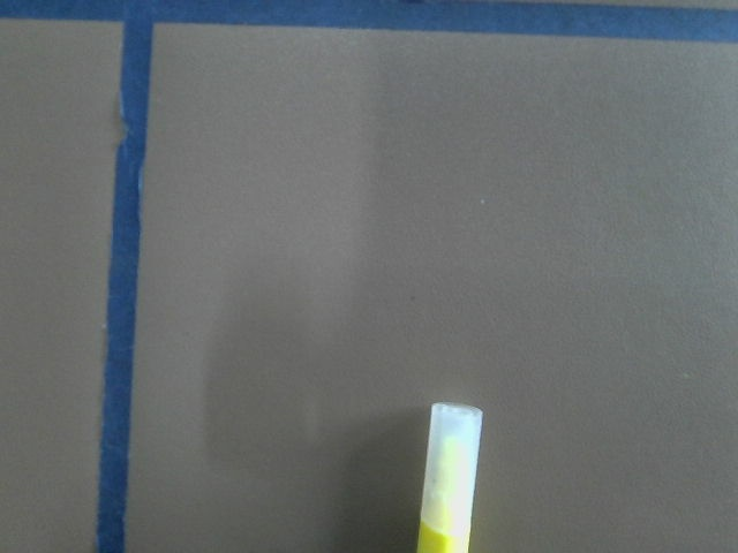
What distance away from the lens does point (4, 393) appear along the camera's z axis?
0.183m

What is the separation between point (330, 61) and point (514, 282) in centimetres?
9.3

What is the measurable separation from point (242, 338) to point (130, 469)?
0.195 ft

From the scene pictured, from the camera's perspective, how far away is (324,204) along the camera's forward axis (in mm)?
174

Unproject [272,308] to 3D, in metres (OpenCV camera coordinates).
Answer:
(-0.032, 0.011, 0.176)

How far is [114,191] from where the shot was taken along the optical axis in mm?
178

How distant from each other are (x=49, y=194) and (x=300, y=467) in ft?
0.410

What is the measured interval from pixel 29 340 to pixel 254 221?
8.8cm

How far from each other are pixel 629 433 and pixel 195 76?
0.182m

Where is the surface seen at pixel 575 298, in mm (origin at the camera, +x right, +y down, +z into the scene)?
(66, 8, 170)

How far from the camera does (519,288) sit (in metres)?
0.171

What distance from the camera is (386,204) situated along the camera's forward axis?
0.173m

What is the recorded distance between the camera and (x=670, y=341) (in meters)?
0.168

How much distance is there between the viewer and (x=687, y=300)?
16.8 cm

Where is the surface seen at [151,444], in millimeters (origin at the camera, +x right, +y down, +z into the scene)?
(-74, 57, 180)

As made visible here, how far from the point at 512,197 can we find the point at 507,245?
0.051ft

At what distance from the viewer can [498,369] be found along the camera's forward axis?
0.564 ft

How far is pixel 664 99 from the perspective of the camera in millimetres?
167
